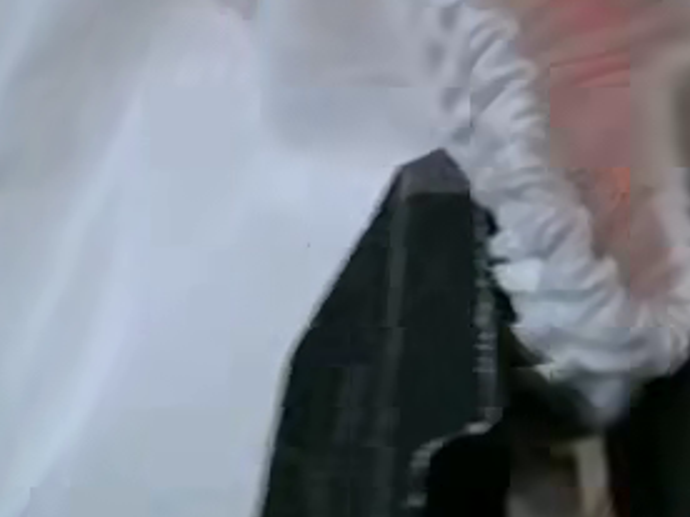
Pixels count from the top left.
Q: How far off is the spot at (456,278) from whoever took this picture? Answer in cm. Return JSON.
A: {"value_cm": 6.5}
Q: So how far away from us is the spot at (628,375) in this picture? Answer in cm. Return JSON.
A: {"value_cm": 6.2}
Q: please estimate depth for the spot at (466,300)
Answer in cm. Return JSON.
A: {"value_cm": 6.3}
